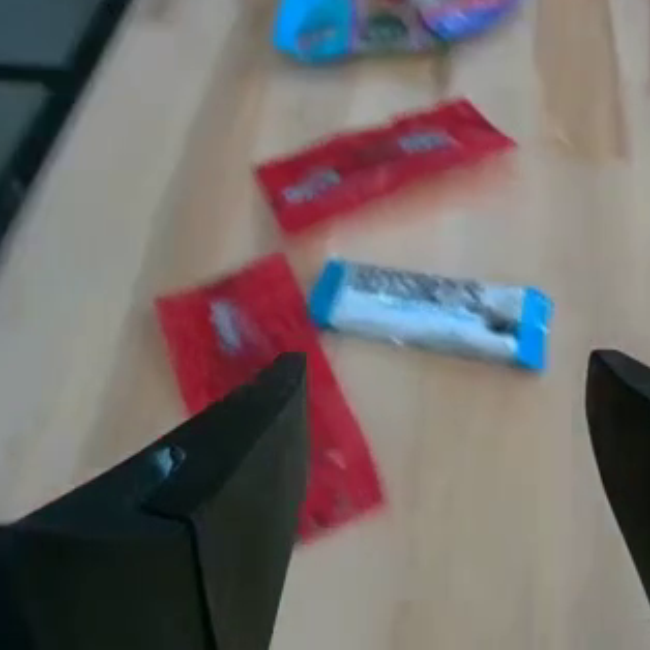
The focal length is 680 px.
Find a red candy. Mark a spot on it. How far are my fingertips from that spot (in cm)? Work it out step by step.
Where the fingertips would meet: pixel (468, 385), depth ≈ 10.9 cm
Red candy: pixel (361, 164), depth ≈ 29.9 cm
Ahead = object depth - fingertip depth = 29.9 - 10.9 = 19.0 cm
Right of the fingertips ≈ -2.9 cm
Down from the fingertips ≈ -6.5 cm
Total distance = √(ahead² + right² + down²) = √(19.0² + (-2.9)² + (-6.5)²) = 20.3 cm
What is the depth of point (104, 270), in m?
0.281
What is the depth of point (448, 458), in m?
0.232
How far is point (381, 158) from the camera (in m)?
0.301
